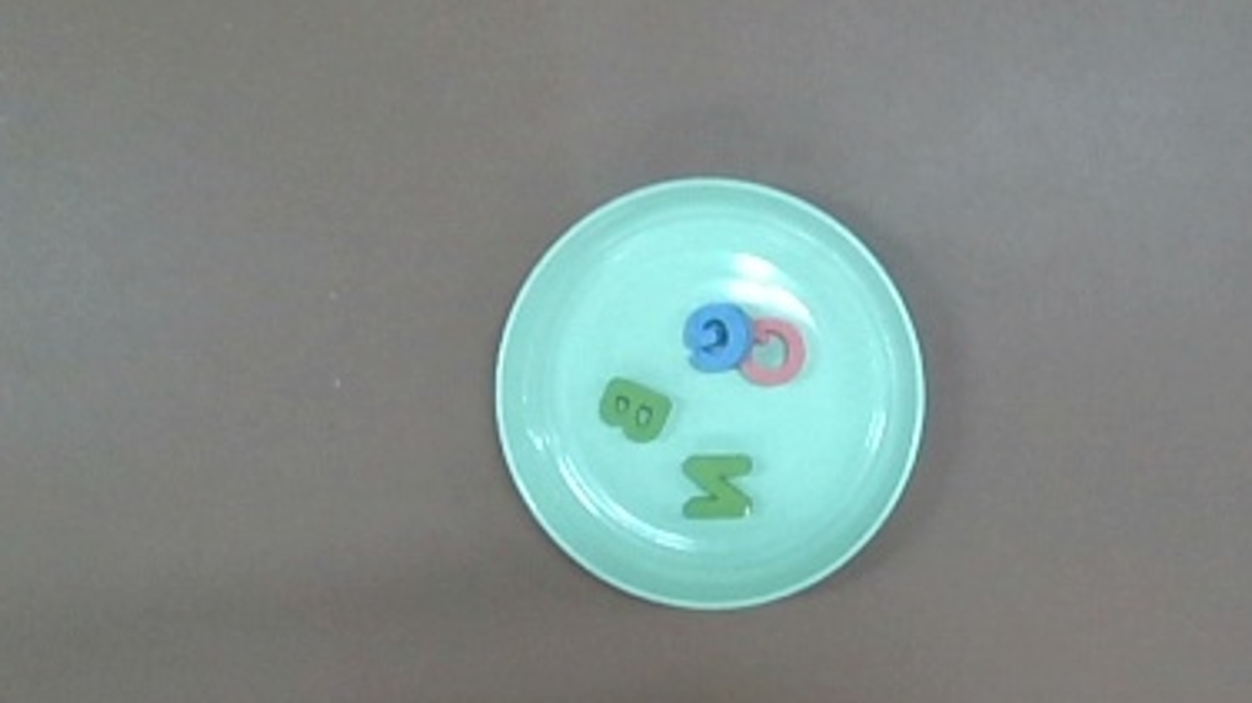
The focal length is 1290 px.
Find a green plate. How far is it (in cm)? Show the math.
Position in the image: (710, 354)
Opposite edges: (559, 243), (860, 544)
Apparent size = √((860 − 559)² + (544 − 243)²) = 426 px
Actual size ≈ 19.6 cm
Depth = focal length × actual size / apparent size = 1290 × 19.6 / 426 = 59.4 cm
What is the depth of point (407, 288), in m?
0.615
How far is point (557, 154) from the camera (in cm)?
60.5
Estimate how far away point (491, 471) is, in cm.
62.8
